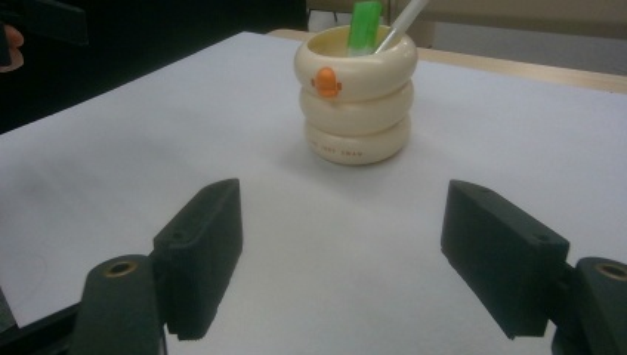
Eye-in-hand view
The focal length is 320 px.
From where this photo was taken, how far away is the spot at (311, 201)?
Approx. 26.9 centimeters.

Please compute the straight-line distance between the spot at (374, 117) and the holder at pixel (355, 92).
Approx. 2.9 centimeters.

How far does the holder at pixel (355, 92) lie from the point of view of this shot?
Approx. 24.1 centimeters.

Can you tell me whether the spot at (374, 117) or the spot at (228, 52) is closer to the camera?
The spot at (374, 117).

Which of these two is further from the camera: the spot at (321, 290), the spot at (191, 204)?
The spot at (321, 290).

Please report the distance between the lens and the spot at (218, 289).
Approx. 8.1 centimeters.

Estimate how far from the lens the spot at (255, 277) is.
Approx. 22.1 centimeters.

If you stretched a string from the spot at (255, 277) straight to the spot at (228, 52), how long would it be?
Approx. 46.2 centimeters.

